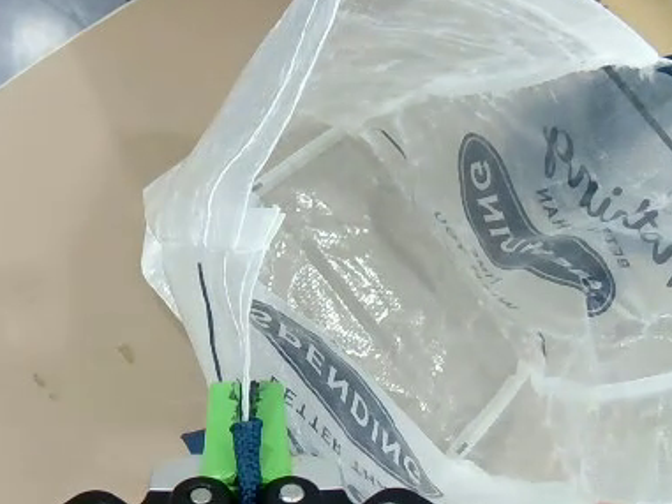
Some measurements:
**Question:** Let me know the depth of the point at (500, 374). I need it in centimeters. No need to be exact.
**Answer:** Close to 41 centimeters.

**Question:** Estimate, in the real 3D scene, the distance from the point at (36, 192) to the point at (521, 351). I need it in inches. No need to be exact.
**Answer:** I get 13 inches.

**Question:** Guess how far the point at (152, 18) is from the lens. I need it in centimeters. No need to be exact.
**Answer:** Roughly 39 centimeters.

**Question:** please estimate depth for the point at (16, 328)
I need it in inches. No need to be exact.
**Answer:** That's 14 inches.

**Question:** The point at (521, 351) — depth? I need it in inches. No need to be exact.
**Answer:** The point at (521, 351) sits about 16 inches away.

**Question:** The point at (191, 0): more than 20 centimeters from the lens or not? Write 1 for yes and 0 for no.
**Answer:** 1

